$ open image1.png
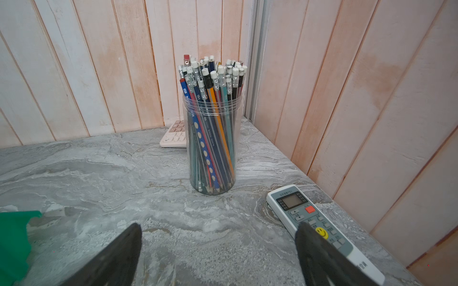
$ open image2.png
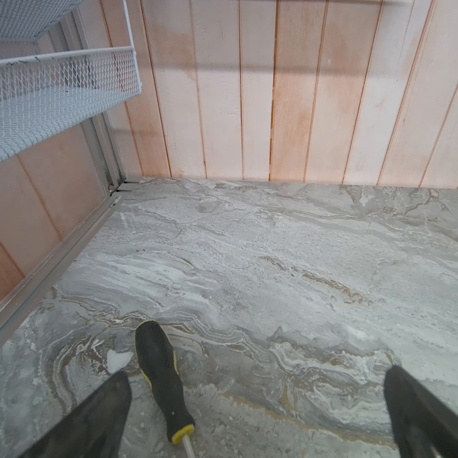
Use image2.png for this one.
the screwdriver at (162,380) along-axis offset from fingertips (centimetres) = 5.7
